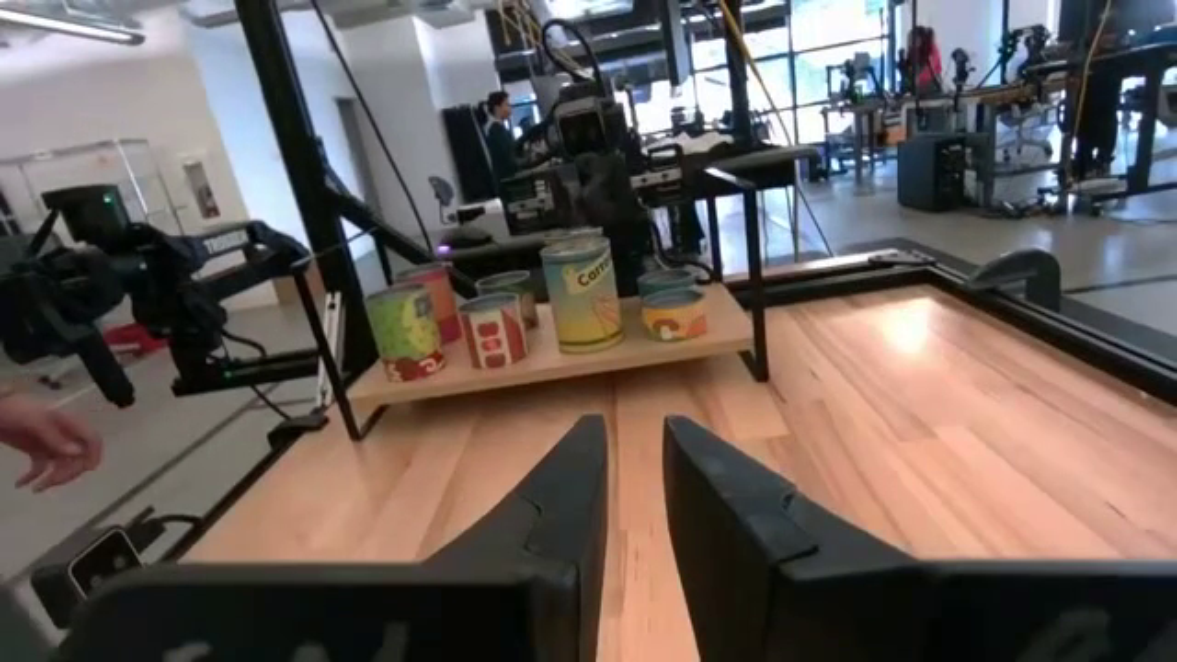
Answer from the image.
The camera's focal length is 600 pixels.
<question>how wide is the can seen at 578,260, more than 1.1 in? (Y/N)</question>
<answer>Y.</answer>
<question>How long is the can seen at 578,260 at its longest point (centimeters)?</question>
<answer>10.5 cm.</answer>
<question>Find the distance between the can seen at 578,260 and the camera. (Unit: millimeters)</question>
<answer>546 mm.</answer>
